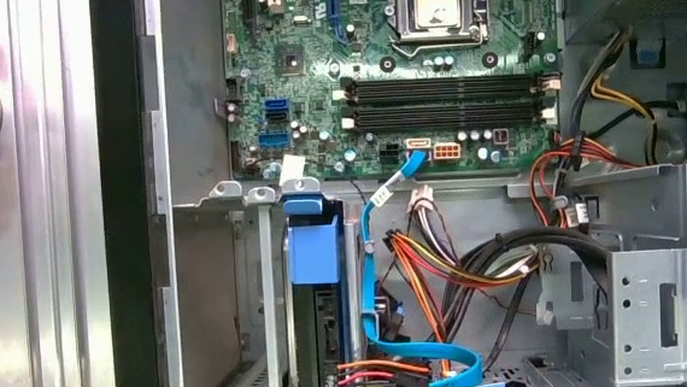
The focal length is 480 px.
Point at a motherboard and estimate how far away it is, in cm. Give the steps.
Position in the image: (375, 48)
Endpoints: (225, 57), (557, 57)
Apparent size = 557 − 225 = 332 px
Physical size ≈ 24.7 cm
Distance = focal length × physical size / apparent size = 480 × 24.7 / 332 = 35.7 cm
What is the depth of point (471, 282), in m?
0.30
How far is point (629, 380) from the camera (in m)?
0.21
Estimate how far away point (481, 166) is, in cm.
35.8
